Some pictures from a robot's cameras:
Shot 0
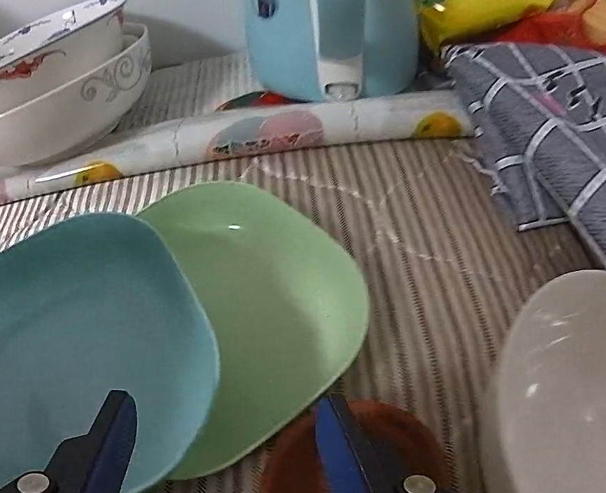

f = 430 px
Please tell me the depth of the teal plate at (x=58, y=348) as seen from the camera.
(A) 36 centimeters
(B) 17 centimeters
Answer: B
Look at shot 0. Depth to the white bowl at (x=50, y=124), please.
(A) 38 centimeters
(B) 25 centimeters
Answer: B
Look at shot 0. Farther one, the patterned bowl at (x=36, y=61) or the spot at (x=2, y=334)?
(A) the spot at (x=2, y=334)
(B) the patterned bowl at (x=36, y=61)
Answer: B
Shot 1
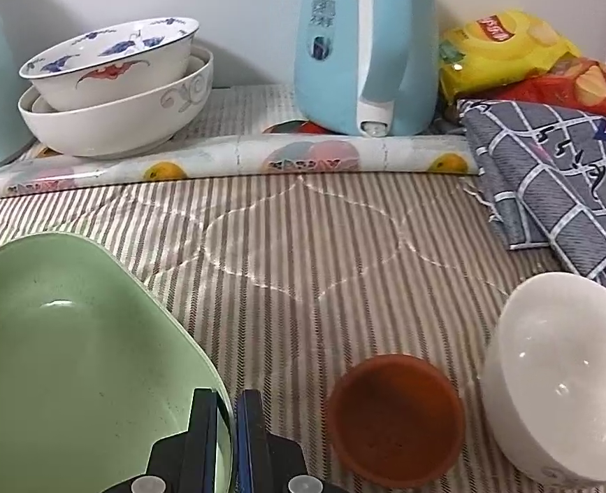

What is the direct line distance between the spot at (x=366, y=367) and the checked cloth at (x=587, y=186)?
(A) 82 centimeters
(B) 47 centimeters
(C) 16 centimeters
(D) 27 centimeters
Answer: D
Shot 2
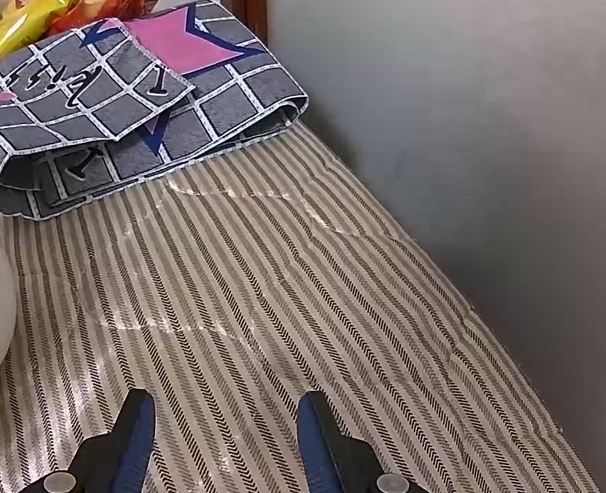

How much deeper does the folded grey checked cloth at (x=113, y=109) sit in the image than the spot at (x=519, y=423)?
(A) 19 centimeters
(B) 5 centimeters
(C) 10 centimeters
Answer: C
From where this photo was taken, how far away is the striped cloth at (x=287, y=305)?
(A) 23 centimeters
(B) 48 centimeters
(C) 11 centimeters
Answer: A
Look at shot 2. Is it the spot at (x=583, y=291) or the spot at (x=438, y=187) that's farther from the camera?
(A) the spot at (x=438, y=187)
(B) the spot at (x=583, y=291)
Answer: A
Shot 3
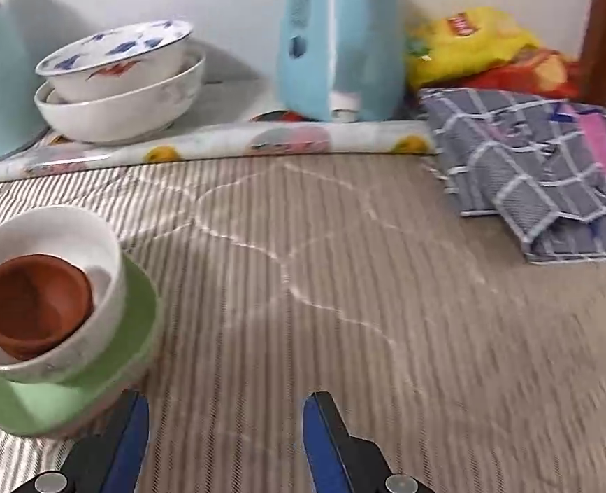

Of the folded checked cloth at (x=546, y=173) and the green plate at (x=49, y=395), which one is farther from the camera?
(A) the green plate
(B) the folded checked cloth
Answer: B
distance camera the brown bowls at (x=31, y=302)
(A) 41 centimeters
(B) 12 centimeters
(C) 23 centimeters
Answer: C
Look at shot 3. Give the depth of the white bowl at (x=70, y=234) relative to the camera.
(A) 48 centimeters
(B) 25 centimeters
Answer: B
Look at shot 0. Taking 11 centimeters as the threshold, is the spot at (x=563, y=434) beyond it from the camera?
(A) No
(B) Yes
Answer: B
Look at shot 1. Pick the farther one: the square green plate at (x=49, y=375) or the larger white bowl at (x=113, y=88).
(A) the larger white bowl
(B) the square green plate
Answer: A
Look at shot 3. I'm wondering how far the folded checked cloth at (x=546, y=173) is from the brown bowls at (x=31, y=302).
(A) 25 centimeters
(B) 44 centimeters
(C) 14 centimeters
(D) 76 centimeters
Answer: B
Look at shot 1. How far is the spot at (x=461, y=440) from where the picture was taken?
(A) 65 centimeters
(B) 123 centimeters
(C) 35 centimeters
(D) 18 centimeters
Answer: D
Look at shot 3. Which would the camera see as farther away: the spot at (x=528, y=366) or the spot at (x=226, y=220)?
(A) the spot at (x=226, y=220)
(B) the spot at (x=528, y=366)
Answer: A
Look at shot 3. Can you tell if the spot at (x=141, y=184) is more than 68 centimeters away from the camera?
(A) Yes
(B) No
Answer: B
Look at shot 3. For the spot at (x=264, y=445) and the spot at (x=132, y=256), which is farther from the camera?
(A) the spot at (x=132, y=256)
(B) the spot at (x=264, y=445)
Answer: A
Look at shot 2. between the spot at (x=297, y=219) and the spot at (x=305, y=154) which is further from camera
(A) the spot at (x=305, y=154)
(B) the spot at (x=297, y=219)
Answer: A
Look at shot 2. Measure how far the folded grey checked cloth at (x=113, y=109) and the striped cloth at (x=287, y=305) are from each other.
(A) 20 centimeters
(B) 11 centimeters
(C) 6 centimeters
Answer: A
